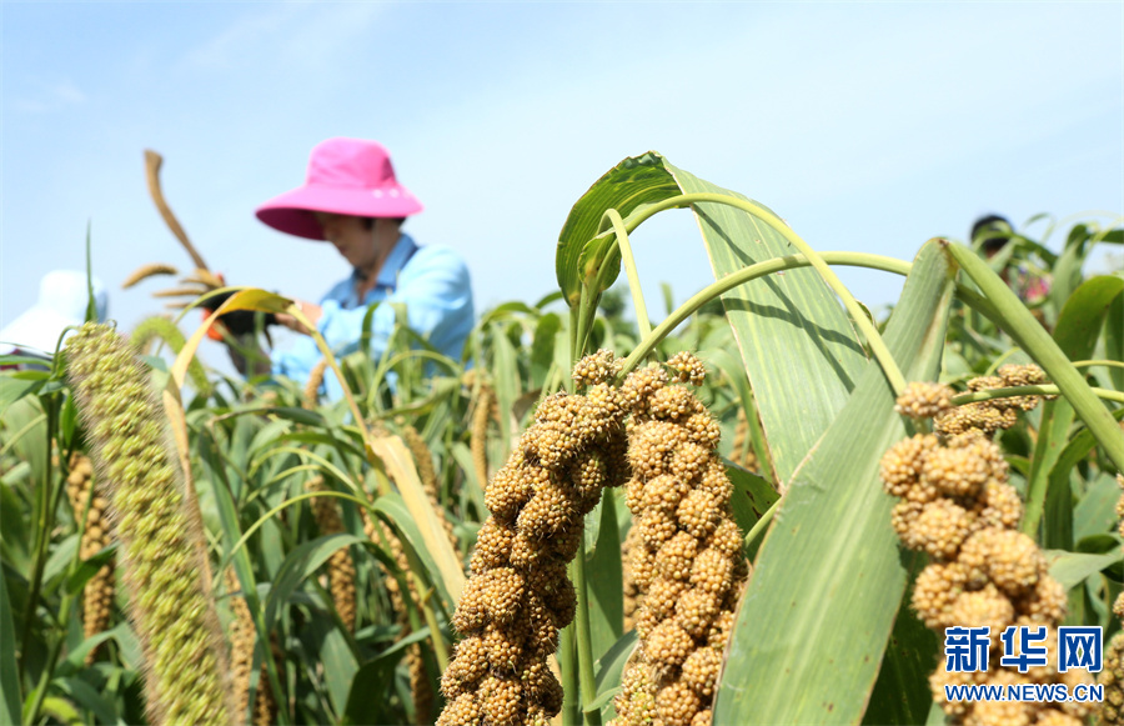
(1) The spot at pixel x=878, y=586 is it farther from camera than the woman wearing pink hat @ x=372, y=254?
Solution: no
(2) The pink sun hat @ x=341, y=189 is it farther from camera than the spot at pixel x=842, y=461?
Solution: yes
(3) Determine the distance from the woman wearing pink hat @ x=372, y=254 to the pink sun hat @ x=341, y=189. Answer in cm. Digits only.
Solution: 15.2
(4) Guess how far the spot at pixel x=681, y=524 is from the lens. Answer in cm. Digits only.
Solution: 38.7
